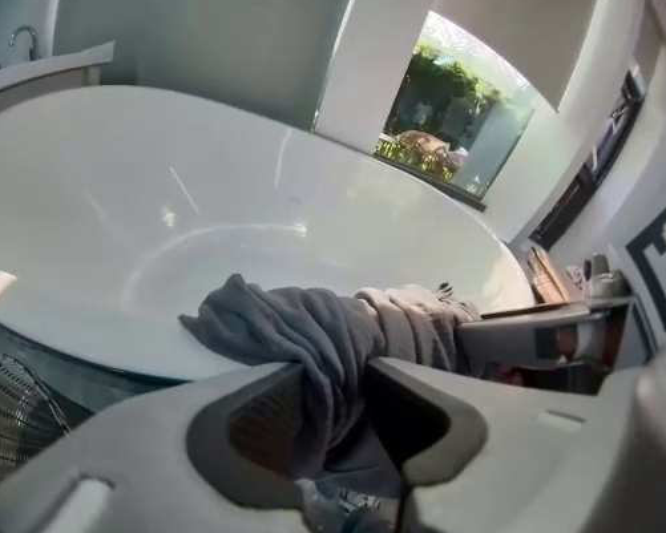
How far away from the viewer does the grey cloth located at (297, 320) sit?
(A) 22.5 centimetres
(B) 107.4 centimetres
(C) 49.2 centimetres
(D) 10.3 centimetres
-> (D)
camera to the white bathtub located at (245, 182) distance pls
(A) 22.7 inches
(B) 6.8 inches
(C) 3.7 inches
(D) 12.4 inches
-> (A)
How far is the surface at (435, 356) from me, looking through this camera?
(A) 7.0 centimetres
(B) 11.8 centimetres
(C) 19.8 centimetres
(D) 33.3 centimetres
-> (B)
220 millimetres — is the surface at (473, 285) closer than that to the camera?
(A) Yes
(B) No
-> (B)
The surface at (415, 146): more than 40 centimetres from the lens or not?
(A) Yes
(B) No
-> (A)
